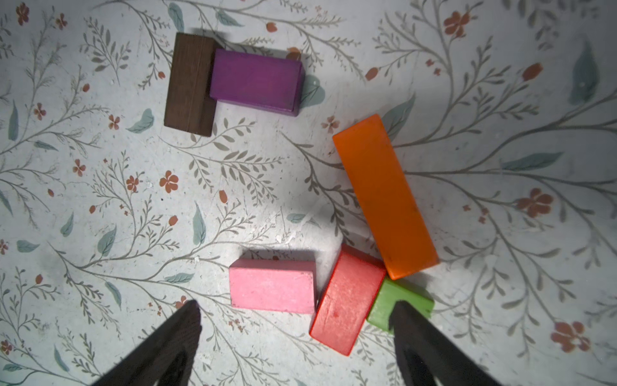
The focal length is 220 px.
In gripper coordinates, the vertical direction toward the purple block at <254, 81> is up.
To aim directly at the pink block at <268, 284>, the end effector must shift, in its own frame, down.
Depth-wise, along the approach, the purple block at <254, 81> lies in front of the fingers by 8.9 centimeters.
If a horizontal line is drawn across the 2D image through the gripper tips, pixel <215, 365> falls below it.
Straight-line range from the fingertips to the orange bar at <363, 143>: 9.0 centimeters.
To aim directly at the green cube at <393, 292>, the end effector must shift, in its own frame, down.
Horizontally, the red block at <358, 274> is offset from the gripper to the right.
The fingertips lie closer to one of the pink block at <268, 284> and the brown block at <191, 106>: the pink block.
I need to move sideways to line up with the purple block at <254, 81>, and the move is 3.0 centimeters to the left.
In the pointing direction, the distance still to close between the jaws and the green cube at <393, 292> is 2.8 centimeters.
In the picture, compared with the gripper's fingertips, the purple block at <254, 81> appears higher.
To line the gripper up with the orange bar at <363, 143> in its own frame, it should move 3.7 centimeters to the right and 5.3 centimeters up.
